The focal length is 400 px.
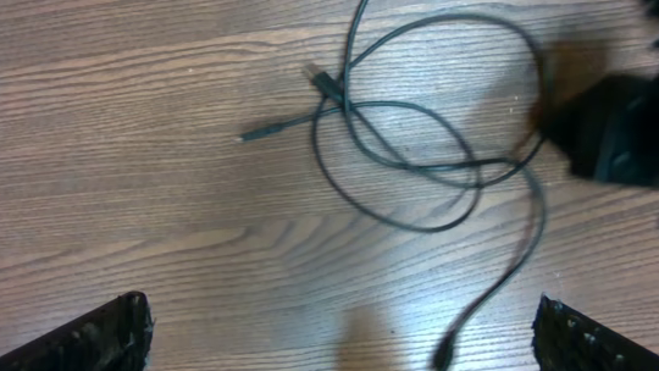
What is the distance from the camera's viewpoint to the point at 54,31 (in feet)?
1.10

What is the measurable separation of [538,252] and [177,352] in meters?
0.34

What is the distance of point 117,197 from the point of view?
1.175 feet

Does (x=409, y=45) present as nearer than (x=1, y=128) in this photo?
Yes

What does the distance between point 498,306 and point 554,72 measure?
21.1cm

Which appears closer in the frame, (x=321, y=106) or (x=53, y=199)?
(x=321, y=106)

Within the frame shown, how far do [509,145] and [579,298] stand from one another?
0.16m

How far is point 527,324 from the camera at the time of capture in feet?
1.17

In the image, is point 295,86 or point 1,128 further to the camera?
point 1,128

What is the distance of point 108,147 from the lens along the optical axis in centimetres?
35.1

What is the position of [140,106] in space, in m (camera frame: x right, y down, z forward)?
(-0.160, -0.067, 0.343)

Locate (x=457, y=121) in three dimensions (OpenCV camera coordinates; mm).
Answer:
(108, -54, 329)

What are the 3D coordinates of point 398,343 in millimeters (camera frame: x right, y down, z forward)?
(64, 146, 366)

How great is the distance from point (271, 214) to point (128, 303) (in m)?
0.26

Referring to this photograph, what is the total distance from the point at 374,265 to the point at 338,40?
7.71 inches

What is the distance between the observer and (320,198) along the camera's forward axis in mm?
348

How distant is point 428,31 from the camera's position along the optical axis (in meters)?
0.32

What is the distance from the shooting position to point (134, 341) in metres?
0.09

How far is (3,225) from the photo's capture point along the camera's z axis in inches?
14.54

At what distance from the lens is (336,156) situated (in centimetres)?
34.1

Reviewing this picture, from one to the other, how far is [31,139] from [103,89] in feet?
0.26
